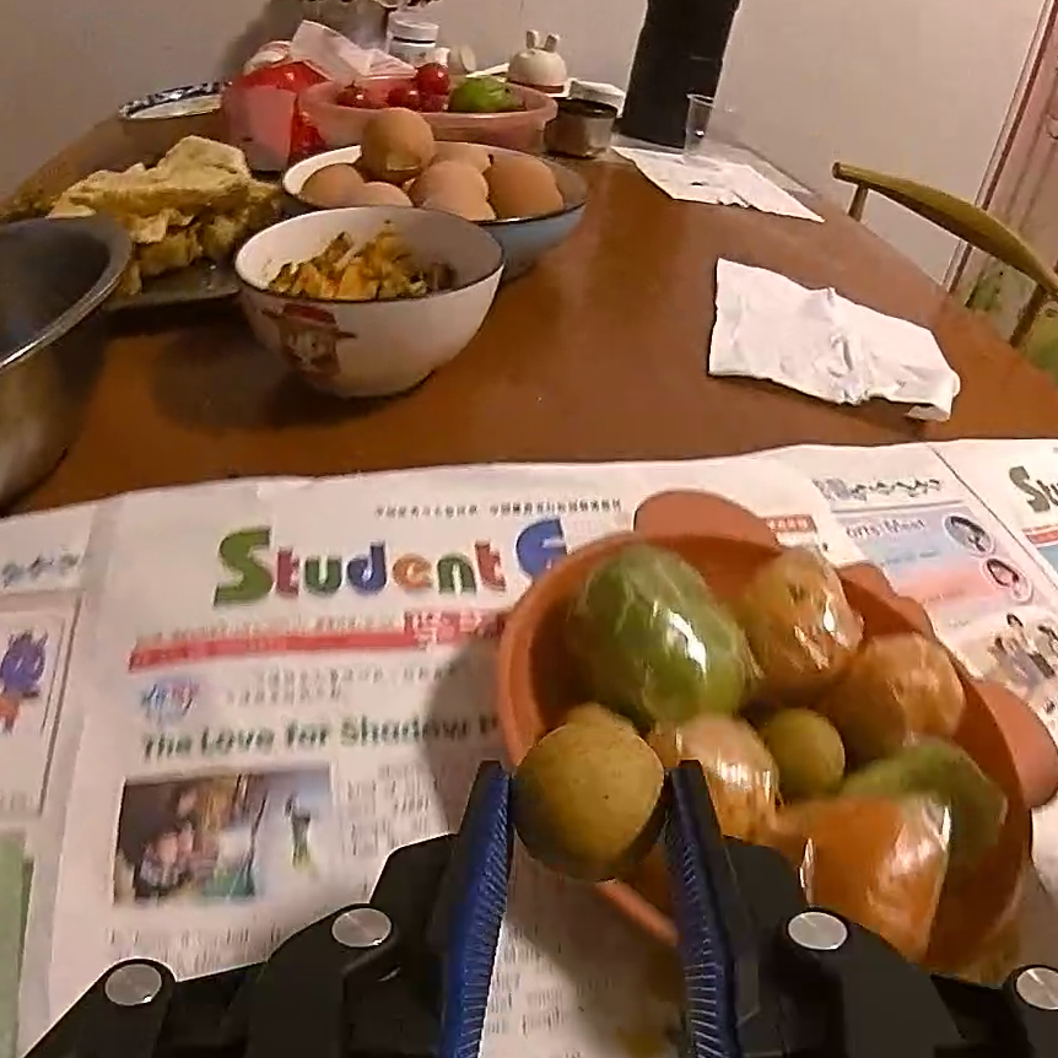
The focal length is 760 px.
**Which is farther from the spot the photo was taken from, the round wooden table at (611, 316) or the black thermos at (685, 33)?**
The black thermos.

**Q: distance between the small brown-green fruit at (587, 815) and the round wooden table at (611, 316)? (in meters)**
0.341 m.

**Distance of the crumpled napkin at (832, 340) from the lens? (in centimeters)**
41.2 cm.

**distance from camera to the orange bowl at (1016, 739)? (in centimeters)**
19.7 cm.

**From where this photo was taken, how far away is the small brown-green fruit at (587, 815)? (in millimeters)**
111 mm.

